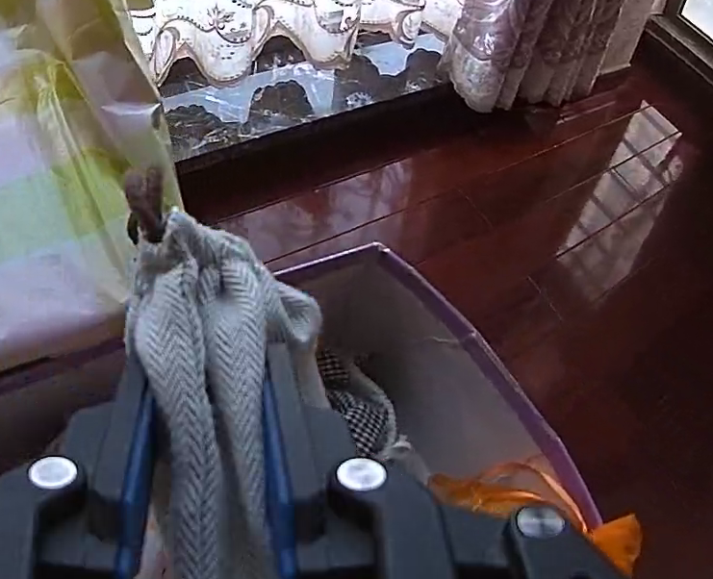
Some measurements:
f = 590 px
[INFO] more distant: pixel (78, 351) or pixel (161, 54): pixel (161, 54)
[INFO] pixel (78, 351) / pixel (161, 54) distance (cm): 87.2
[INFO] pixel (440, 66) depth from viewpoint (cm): 131.4
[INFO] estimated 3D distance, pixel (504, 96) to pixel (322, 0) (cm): 47.2
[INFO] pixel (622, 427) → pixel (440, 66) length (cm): 88.0
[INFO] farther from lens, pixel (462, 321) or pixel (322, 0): pixel (322, 0)
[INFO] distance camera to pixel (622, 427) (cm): 101.6
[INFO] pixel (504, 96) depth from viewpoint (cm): 125.5
